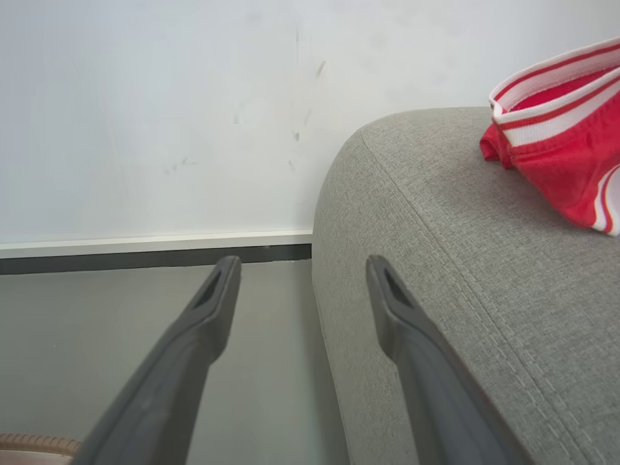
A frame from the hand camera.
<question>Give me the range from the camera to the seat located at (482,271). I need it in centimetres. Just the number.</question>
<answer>15.2</answer>
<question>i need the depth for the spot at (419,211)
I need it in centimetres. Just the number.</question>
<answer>20.0</answer>
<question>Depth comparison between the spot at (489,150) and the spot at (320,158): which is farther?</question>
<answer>spot at (320,158)</answer>
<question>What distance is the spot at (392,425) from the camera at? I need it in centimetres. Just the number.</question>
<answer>16.8</answer>
